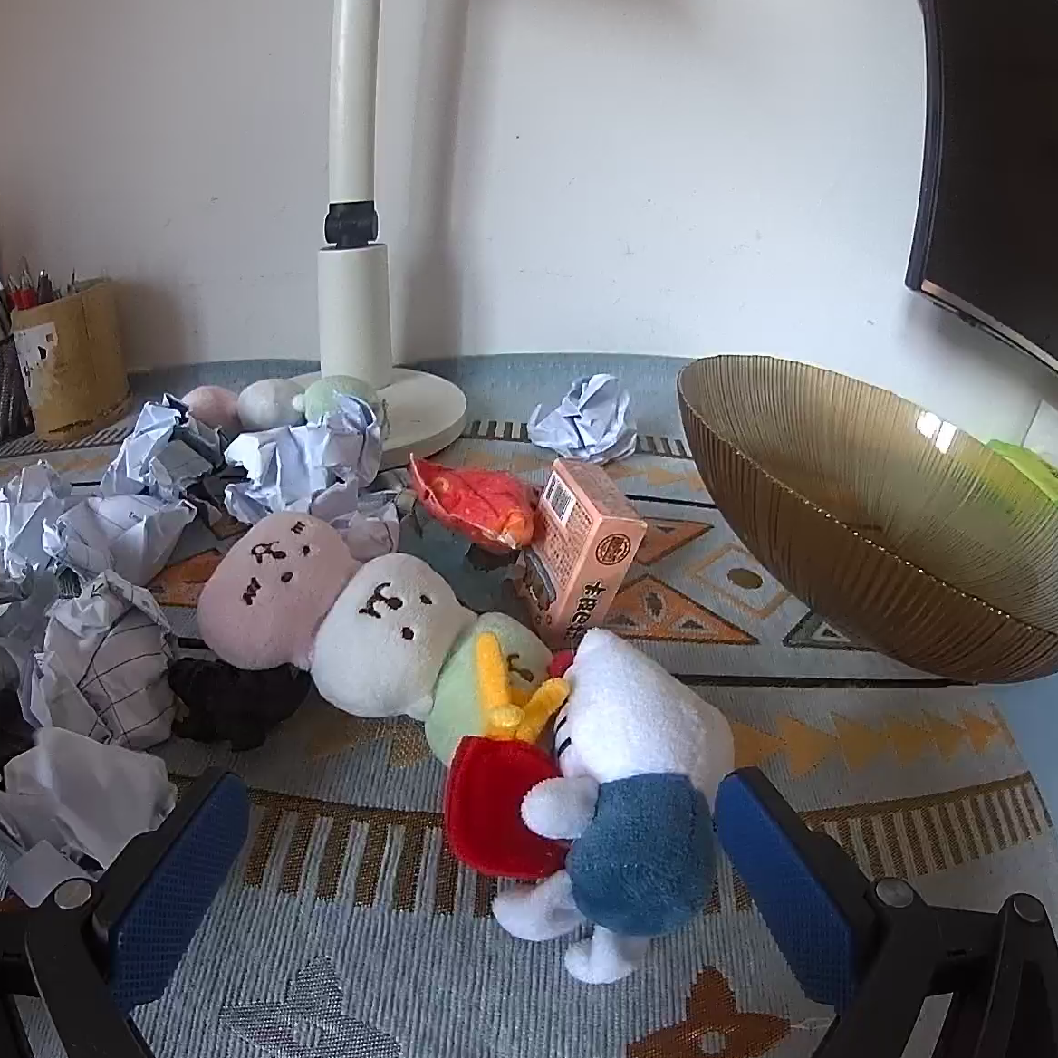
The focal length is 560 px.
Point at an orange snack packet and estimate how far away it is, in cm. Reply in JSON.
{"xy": [472, 500], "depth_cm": 19.5}
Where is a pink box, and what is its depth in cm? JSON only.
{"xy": [584, 537], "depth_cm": 17.4}
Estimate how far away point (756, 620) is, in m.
0.22
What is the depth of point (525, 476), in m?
0.30
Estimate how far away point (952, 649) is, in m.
0.14
